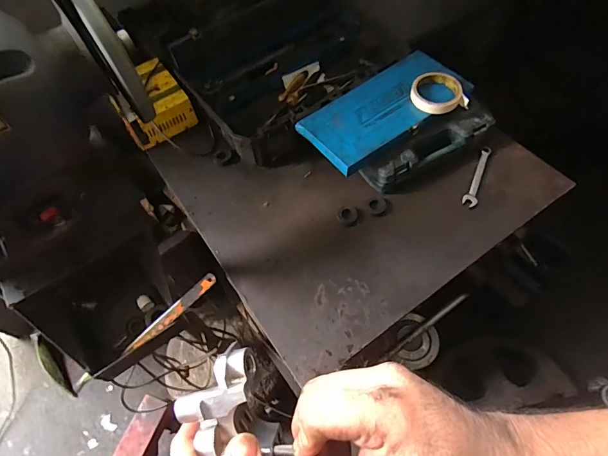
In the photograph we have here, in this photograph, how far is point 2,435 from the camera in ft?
4.760

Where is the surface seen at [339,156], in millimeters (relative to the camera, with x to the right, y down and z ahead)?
(62, -127, 687)

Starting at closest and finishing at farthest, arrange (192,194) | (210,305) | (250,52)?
(192,194) < (250,52) < (210,305)

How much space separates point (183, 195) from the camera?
0.774 m

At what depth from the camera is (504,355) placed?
49.21 inches

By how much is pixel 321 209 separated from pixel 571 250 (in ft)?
3.724

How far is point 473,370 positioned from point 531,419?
1119 mm

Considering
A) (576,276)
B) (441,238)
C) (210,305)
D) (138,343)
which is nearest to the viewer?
(138,343)

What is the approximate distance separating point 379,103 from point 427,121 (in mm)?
95

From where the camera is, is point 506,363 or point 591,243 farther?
point 591,243

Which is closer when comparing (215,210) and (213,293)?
(215,210)

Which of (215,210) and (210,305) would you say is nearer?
(215,210)

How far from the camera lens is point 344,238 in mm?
693

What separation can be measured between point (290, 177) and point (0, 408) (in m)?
1.591

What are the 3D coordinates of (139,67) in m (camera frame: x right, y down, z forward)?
(-0.370, -0.361, 0.873)

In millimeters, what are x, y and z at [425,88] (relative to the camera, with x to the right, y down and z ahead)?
(236, -269, 749)

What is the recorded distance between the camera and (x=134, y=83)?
332mm

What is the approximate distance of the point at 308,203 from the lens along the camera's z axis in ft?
2.424

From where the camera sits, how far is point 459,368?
4.016ft

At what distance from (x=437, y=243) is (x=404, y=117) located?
23.9 centimetres

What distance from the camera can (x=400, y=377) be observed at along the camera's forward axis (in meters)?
0.214

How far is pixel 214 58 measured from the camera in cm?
85.9

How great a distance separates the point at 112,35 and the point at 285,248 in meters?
0.444
